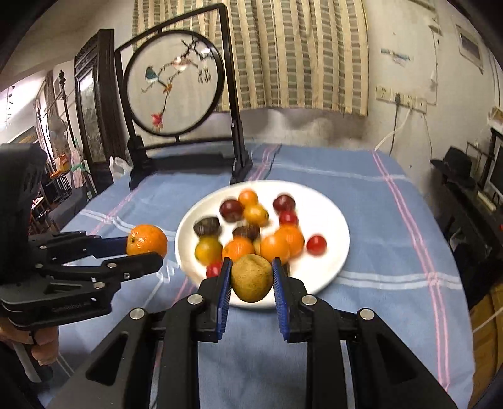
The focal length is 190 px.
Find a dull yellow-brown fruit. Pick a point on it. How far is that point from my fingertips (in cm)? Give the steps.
Where the fingertips would meet: at (254, 267), depth ≈ 12.9 cm
Dull yellow-brown fruit: at (251, 278), depth ≈ 10.0 cm
Forward = object depth − fingertip depth = 10.0 − 12.9 = -2.9 cm
Right of the fingertips ≈ -0.2 cm
Down from the fingertips ≈ -0.2 cm
Distance = √(forward² + right² + down²) = √((-2.9)² + (-0.2)² + (-0.2)²) = 2.9 cm
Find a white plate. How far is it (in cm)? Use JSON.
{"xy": [333, 226], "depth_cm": 27.8}
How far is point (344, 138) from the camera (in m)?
0.940
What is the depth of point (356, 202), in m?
0.353
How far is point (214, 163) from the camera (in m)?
0.474
